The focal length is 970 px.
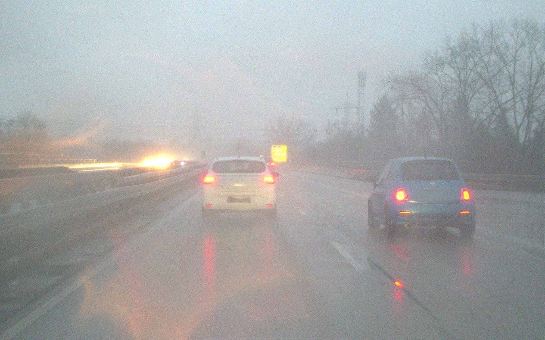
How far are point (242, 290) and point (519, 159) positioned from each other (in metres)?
7.10

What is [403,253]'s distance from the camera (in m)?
16.4

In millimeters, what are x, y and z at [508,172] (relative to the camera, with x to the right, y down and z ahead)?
(4043, 110, 16533)

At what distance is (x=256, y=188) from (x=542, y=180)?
672 centimetres

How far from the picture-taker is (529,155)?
1655 centimetres

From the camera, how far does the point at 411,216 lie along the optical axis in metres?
16.7

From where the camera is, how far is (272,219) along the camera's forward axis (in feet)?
68.8

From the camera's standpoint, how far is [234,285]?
2088cm

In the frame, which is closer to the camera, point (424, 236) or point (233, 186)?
point (424, 236)

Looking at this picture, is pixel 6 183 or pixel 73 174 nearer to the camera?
pixel 6 183

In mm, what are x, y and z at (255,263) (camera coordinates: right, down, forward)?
(-328, 2093, 20993)

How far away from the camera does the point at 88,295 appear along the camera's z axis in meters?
10.6

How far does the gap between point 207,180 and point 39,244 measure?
6.42m

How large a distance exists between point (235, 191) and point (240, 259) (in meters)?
1.45

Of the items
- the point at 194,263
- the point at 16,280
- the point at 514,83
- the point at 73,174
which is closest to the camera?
the point at 16,280

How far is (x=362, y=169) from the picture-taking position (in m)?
16.7

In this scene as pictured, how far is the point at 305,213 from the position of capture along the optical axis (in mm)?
21050

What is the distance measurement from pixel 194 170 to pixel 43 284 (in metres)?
9.68

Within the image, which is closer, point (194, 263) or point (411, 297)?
point (411, 297)

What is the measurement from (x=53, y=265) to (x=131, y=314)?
4.37 m

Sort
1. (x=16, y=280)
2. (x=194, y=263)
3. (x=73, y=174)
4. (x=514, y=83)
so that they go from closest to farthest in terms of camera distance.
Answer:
(x=16, y=280), (x=514, y=83), (x=194, y=263), (x=73, y=174)

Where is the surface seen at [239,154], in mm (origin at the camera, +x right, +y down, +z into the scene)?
(-668, -260, 21094)

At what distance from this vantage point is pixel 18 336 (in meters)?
8.11
